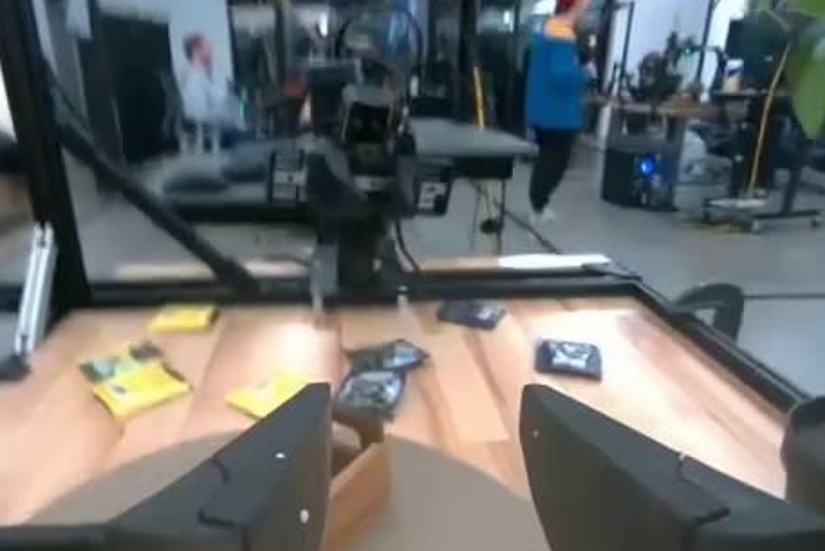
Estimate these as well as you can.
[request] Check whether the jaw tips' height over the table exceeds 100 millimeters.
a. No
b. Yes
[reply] b
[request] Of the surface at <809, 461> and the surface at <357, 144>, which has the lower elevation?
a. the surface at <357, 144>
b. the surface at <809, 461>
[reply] b
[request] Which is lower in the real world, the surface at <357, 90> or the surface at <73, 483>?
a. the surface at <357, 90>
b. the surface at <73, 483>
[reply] b
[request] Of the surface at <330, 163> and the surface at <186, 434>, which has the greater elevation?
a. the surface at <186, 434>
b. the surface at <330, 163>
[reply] b
